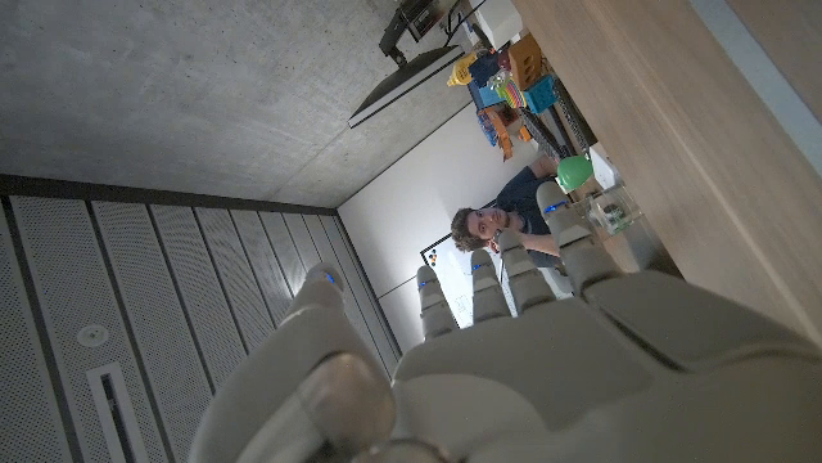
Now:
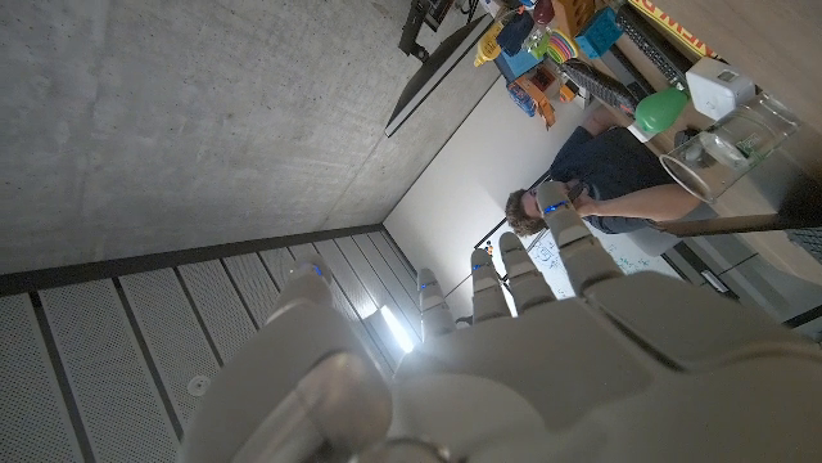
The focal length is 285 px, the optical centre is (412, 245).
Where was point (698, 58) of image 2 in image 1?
[597, 139]
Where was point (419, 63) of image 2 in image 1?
[396, 66]
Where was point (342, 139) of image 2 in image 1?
[308, 115]
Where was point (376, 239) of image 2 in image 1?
[327, 224]
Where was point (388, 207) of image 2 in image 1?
[345, 195]
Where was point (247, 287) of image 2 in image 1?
[172, 241]
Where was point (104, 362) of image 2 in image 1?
out of view
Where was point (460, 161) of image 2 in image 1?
[423, 168]
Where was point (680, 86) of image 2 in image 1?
[587, 156]
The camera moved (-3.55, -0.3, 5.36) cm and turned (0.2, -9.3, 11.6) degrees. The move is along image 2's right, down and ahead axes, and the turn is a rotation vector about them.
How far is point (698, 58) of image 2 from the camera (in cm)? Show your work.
Same point in image 1: (597, 139)
Lens distortion: small, but non-square pixels can throw off triangulation
Depth: about 43.8 cm
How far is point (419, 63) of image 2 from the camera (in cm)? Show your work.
Same point in image 1: (396, 66)
Lens distortion: small, but non-square pixels can throw off triangulation
Depth: about 149.9 cm
